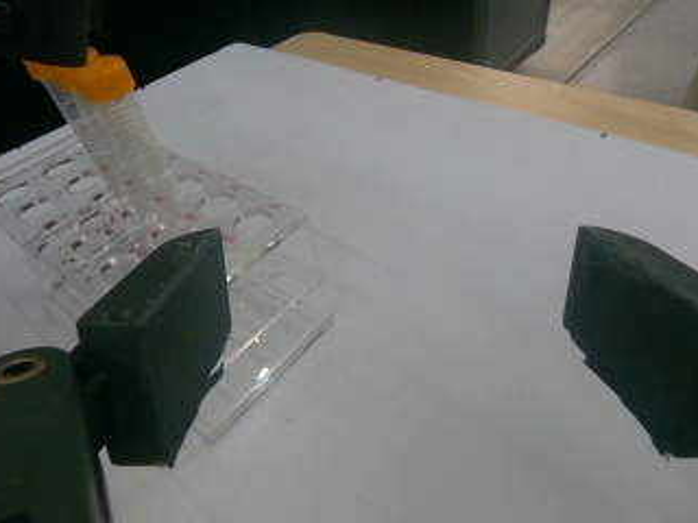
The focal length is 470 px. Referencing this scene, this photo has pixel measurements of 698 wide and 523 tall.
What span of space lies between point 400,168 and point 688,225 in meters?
0.17

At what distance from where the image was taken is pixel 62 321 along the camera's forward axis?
25.9cm

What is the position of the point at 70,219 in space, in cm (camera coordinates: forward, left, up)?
(21.3, 12.3, 1.9)

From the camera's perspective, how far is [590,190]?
0.29 metres

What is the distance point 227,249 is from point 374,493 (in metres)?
0.11

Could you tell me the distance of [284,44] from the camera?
1.851 feet

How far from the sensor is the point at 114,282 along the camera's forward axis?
0.18m

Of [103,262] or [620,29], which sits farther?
[620,29]

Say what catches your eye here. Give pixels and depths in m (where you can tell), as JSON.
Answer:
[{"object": "tubes", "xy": [107, 120], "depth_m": 0.210}, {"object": "clear rack", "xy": [230, 251]}]

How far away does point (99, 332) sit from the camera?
0.07 metres

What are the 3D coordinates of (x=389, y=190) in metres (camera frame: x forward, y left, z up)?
(0.310, -0.027, 0.046)

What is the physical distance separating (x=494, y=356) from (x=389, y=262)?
7.9 cm

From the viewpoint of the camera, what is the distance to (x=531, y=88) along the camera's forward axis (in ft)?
1.40

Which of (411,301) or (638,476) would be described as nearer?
(638,476)

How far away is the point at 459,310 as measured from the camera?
235 millimetres

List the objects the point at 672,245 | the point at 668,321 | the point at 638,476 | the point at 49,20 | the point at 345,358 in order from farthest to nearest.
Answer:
the point at 672,245 → the point at 345,358 → the point at 638,476 → the point at 49,20 → the point at 668,321

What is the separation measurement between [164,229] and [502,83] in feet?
1.17

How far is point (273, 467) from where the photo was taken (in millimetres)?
191
